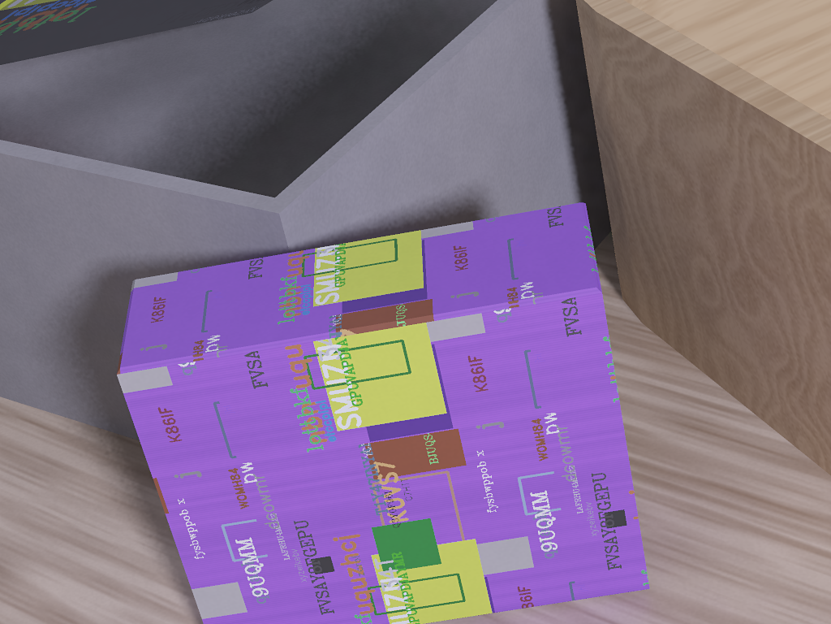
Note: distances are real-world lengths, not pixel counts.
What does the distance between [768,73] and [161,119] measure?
186 millimetres

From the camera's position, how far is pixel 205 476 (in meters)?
0.349

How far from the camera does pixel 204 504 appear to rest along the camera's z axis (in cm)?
35.3

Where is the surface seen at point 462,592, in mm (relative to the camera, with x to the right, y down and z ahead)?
(9, 54, 367)

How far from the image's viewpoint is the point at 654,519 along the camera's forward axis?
15.14 inches

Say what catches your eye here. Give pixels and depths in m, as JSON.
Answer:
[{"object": "box", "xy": [389, 426], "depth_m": 0.343}]

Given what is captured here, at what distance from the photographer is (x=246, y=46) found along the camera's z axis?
23.04 inches

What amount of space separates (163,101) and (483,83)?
0.588 feet

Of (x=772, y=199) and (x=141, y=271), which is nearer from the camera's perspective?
(x=772, y=199)

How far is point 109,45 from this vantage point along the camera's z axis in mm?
604

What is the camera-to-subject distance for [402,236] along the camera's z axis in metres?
0.353

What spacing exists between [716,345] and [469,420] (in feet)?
0.280

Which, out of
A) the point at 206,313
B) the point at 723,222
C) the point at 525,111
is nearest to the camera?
the point at 206,313

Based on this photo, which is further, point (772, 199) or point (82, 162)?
point (82, 162)

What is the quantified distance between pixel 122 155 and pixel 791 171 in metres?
0.247

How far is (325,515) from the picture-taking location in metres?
0.355

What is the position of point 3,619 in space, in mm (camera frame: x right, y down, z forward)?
(-85, 64, 397)

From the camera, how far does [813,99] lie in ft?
1.546
